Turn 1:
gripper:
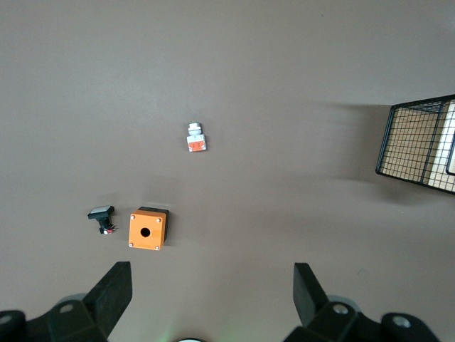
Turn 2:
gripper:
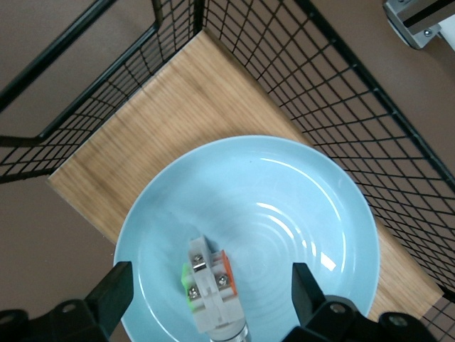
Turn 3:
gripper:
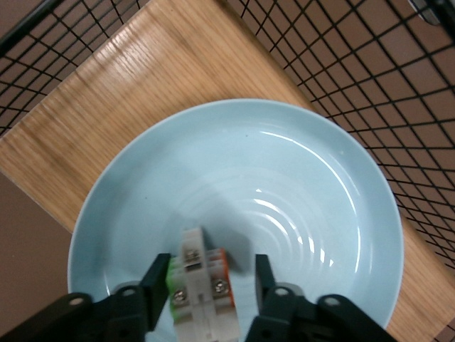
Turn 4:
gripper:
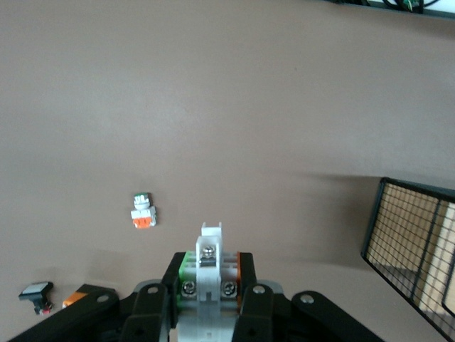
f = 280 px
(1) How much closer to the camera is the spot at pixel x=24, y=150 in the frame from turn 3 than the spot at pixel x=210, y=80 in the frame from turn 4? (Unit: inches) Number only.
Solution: 13.9
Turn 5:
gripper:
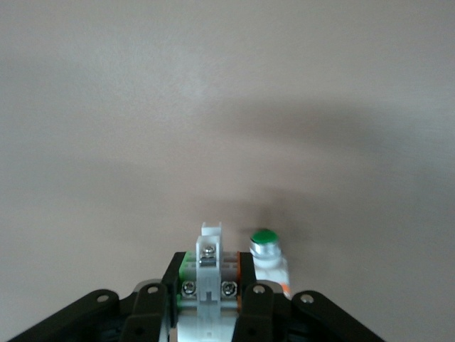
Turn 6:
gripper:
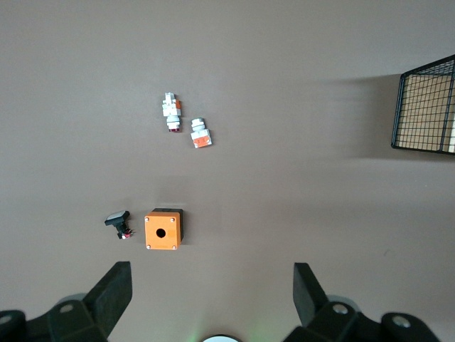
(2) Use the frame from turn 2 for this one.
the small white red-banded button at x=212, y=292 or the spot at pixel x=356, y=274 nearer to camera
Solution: small white red-banded button at x=212, y=292
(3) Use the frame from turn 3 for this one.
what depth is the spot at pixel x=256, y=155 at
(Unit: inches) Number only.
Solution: 6.1
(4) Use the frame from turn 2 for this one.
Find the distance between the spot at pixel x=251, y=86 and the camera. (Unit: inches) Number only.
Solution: 7.7
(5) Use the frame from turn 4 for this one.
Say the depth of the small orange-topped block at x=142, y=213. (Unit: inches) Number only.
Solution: 20.1
